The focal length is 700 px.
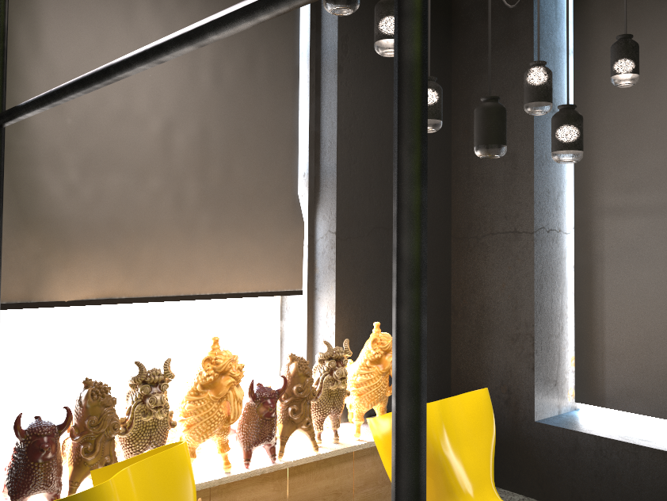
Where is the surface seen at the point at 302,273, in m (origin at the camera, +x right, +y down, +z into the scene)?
(-0.20, 0.15, 4.44)

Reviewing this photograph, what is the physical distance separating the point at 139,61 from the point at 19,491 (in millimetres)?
2791

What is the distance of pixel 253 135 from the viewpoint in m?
4.18

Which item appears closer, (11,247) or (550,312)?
(11,247)

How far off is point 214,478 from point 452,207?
2.63 meters

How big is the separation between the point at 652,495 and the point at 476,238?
73.8 inches

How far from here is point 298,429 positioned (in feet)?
12.0

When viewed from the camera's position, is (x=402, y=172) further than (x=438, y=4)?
No

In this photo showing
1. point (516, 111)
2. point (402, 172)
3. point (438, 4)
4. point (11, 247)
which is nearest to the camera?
point (402, 172)

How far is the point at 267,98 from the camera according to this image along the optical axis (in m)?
4.24

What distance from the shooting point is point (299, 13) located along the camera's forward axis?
445cm

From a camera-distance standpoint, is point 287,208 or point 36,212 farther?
point 287,208

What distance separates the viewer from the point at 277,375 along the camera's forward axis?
4668mm

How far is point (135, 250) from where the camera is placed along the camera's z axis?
3.69 m

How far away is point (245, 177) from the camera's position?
4.15m

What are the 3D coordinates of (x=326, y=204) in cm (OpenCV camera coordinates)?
(-4, -29, 440)

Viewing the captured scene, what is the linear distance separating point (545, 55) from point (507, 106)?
415 mm

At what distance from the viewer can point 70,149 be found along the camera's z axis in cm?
344

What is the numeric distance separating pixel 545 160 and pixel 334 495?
2494 millimetres

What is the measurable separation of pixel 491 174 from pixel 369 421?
2070mm

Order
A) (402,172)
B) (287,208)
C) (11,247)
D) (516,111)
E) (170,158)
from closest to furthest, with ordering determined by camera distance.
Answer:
1. (402,172)
2. (11,247)
3. (170,158)
4. (287,208)
5. (516,111)

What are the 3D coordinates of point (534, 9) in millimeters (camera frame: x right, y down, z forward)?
(1318, -1582, 4539)

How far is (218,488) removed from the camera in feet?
11.0
